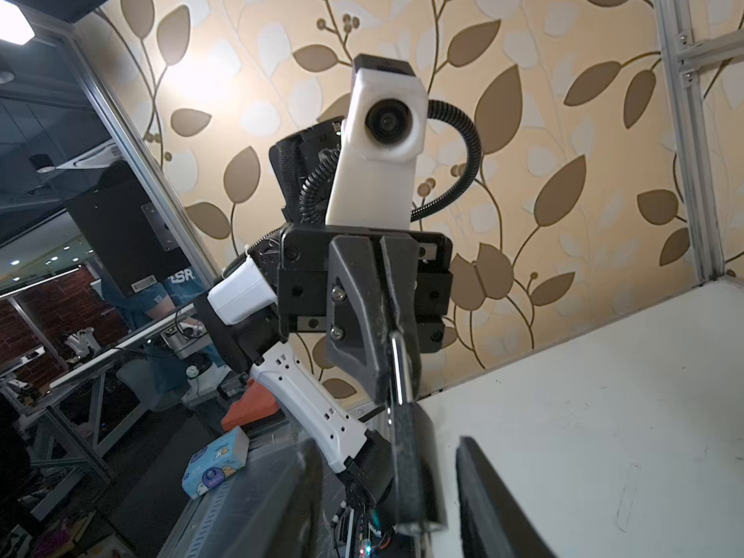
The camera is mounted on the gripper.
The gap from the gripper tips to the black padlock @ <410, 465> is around 0.9 centimeters.
